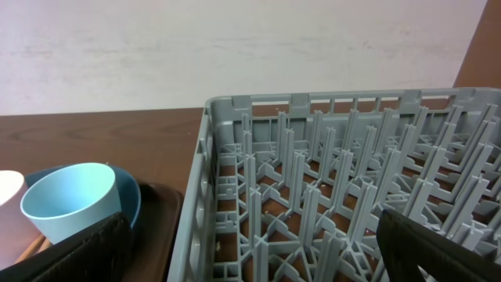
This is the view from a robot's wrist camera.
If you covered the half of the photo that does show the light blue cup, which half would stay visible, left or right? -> right
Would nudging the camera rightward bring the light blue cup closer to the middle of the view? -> no
